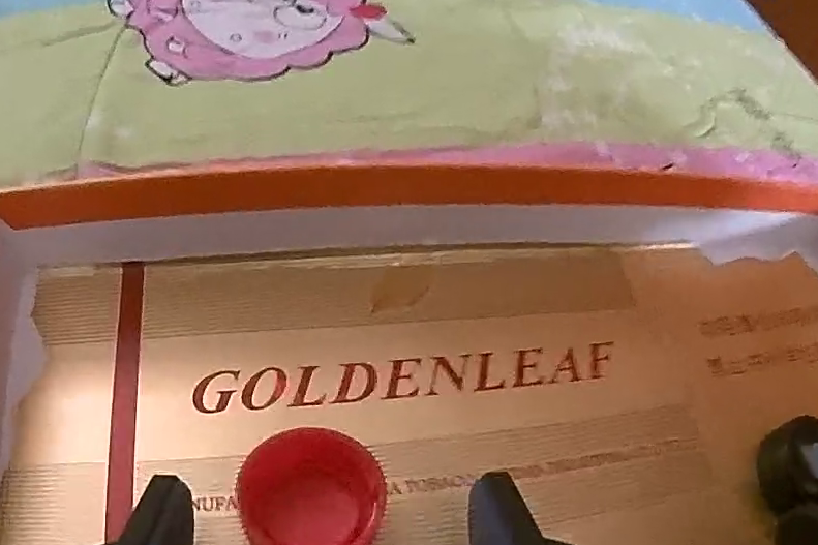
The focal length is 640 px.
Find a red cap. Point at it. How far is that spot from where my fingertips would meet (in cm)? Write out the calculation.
Where the fingertips would meet: pixel (334, 489), depth ≈ 13.1 cm
Red cap: pixel (309, 489), depth ≈ 13.4 cm
Ahead = object depth − fingertip depth = 13.4 − 13.1 = 0.3 cm
Right of the fingertips ≈ -0.5 cm
Down from the fingertips ≈ 0.1 cm
Distance = √(ahead² + right² + down²) = √(0.3² + (-0.5)² + 0.1²) = 0.6 cm
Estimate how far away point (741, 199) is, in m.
0.179
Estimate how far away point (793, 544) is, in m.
0.122
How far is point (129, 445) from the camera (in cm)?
14.3
